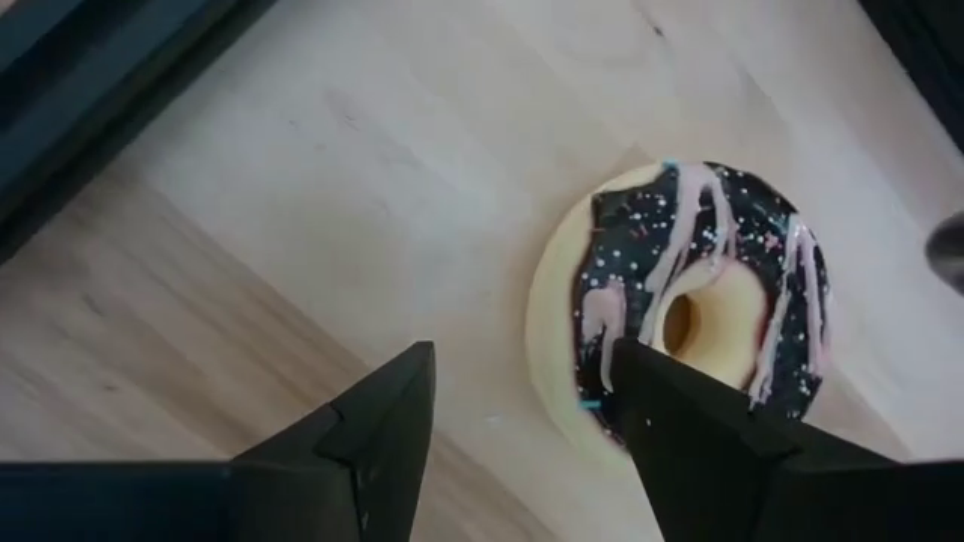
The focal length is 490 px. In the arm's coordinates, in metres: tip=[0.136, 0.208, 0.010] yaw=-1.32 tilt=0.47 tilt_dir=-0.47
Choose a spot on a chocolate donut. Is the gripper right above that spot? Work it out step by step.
Chocolate donut: at (633, 258)
Going straight down, the gripper lands at: (490, 344)
Gap right in the picture ≈ 0.024 m
Gap up in the picture ≈ 0.023 m
Picture right, in the arm's axes = (cos(yaw), sin(yaw)) = (cos(-1.32), sin(-1.32)) = (0.248, -0.969)
Picture up, in the arm's axes = (-sin(yaw), cos(yaw)) = (0.969, 0.248)
Move = gap right · picture right + gap up · picture up = 0.024 · (0.248, -0.969) + 0.023 · (0.969, 0.248) = (0.028, -0.018) m
New position = tip + move = (0.136, 0.208) + (0.028, -0.018) = (0.164, 0.190) m
Length of the move = √(0.028² + (-0.018)²) = 0.033 m
Lined up (within 0.02 m)? 0.033 ≥ 0.02, so no
